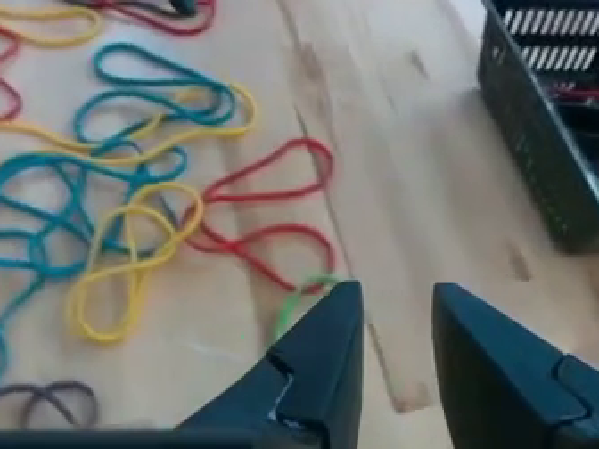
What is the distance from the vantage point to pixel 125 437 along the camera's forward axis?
0.118 ft

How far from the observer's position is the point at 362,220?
275 millimetres

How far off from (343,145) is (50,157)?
137mm

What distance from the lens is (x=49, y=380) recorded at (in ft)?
0.72

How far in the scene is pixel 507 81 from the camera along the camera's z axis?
0.30m

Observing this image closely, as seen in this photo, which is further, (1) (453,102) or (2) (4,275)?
(1) (453,102)

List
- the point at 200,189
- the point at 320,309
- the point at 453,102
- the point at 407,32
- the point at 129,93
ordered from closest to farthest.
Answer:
the point at 320,309 < the point at 200,189 < the point at 129,93 < the point at 453,102 < the point at 407,32

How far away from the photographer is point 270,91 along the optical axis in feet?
1.04

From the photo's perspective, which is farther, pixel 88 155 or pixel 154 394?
pixel 88 155

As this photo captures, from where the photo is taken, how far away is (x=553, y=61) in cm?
34.2

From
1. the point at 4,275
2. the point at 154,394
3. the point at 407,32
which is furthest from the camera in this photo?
the point at 407,32

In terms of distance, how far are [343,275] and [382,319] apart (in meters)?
0.03

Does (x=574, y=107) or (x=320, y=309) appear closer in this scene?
(x=320, y=309)

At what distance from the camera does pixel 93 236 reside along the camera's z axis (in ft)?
0.83

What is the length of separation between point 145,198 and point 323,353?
0.21 metres

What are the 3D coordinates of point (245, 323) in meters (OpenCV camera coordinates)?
(-0.021, 0.040, 0.239)

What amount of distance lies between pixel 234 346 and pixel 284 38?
7.62 inches

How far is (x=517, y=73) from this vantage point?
0.28 m

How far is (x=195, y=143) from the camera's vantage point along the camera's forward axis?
0.29 m

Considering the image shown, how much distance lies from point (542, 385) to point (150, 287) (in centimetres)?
19.8

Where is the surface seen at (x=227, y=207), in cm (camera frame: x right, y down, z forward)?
(-3.2, -0.8, 27.0)

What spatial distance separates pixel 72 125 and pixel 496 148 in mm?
218

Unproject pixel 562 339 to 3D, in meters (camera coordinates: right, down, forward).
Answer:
(0.117, 0.051, 0.250)
